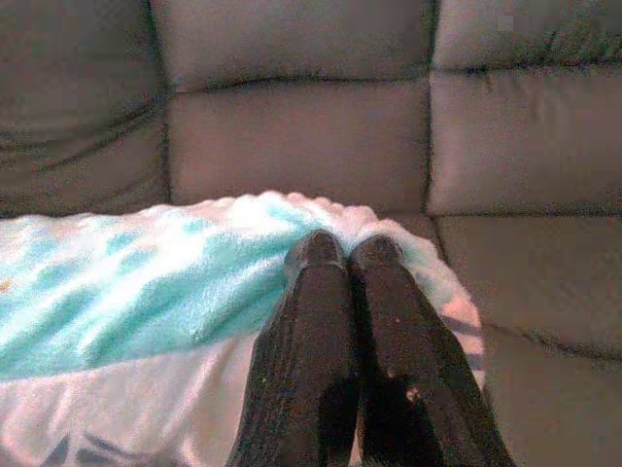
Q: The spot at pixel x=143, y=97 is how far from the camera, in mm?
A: Looks like 837 mm.
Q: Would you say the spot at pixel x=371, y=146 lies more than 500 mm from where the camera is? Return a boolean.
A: true
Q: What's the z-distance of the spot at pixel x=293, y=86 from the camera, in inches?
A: About 31.9 in.
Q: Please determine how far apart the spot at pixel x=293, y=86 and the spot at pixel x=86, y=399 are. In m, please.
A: The distance is about 0.787 m.
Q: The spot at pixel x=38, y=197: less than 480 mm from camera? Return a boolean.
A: false
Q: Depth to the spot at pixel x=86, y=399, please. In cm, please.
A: Its depth is about 9.8 cm.
